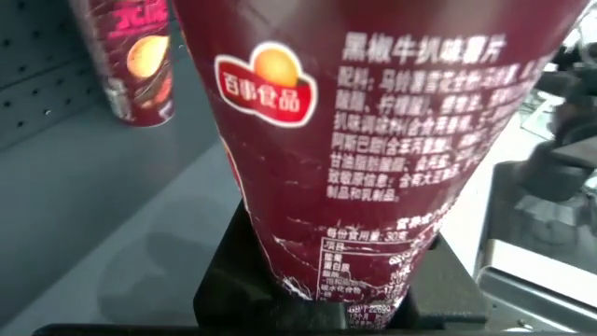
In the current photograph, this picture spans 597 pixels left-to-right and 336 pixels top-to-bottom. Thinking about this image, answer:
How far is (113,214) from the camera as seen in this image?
0.27m

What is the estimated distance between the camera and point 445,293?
7.4 cm

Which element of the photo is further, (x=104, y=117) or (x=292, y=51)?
(x=104, y=117)

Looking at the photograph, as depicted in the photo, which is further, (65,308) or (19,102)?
(19,102)

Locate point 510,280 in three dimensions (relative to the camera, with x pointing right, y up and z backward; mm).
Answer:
(275, -143, -398)

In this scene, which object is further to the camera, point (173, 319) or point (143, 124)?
point (143, 124)

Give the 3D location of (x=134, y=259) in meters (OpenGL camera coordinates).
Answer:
(-0.135, -0.073, -0.251)

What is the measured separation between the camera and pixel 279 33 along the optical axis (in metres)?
0.04

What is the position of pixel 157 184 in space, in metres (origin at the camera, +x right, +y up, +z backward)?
(-0.141, -0.013, -0.304)

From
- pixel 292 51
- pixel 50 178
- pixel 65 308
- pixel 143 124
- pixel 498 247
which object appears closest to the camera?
pixel 292 51

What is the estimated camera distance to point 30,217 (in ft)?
0.84

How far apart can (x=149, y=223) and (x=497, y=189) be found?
1.751 feet

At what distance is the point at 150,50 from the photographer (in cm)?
30.0

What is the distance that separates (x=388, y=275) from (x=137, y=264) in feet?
0.80

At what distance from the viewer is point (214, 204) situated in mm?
300

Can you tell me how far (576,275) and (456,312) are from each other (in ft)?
1.54

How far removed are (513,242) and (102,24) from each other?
1.829ft

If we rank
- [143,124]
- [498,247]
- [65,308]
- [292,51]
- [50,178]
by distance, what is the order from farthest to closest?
[498,247] > [143,124] > [50,178] > [65,308] > [292,51]

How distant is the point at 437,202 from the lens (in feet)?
0.17

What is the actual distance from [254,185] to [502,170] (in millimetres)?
619

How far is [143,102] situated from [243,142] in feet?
1.07

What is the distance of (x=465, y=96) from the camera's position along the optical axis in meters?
0.04

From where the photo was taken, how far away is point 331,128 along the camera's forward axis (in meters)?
0.04
